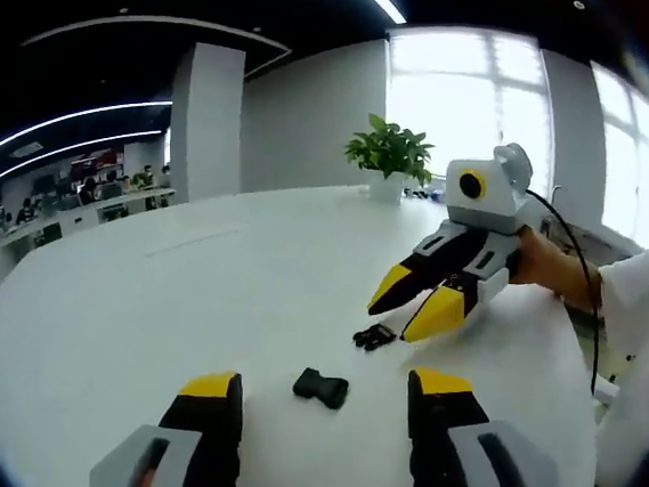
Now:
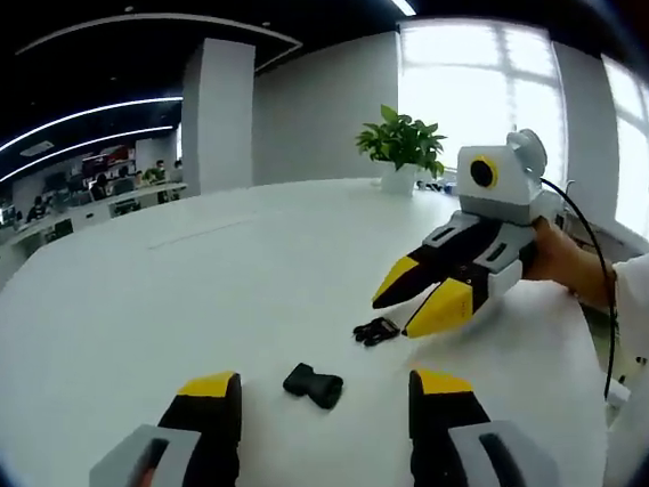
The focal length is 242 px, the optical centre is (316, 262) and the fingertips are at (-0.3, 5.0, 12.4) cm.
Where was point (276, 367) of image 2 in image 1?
[279, 371]
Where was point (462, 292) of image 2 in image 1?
[454, 299]
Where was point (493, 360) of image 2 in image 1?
[486, 362]
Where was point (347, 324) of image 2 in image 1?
[345, 330]
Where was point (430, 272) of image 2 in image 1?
[421, 279]
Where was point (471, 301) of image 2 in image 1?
[463, 307]
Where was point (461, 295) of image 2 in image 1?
[453, 302]
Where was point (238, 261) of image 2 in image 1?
[234, 270]
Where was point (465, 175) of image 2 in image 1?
[455, 187]
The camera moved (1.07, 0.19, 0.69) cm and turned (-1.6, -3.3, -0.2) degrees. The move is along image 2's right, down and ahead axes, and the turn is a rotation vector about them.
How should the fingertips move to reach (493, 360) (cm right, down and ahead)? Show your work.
Match in image 1: (486, 362)
Lens distortion: too large to triangulate
Depth: about 13.0 cm
Right of the camera: about 12.8 cm
Down from the camera: about 7.1 cm
Offset = (right, down, depth) - fingertips = (12.8, 7.1, 13.0) - (-0.3, 5.0, 12.4) = (13.1, 2.1, 0.6) cm
Would closing now pinch that exact spot? no
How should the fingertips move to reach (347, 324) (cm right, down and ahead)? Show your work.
Match in image 1: (345, 330)
Lens distortion: small
Without the rotation = (345, 330) rotated by (1.6, 3.3, 0.2) degrees = (359, 323)
Parallax in x = 359 - 347 = 12 px
Pixels from centre = 359 - 316 = 43 px
Depth = (focal length * move right - pixels from centre * move ahead) / parallax = (242 * 1.07 - 43 * 0.69) / 12 = (258.94 - 29.67) / 12 = 229.27 / 12 = 19.1 cm
Right of the camera = (x - centre x) * depth / focal length = (347 - 316) * 19.1 / 242 = 2.4 cm
Down from the camera = (y - centre y) * depth / focal length = (324 - 262) * 19.1 / 242 = 4.9 cm
Offset = (right, down, depth) - fingertips = (2.4, 4.9, 19.1) - (-0.3, 5.0, 12.4) = (2.7, -0.1, 6.7) cm
Would closing now pinch that exact spot? no
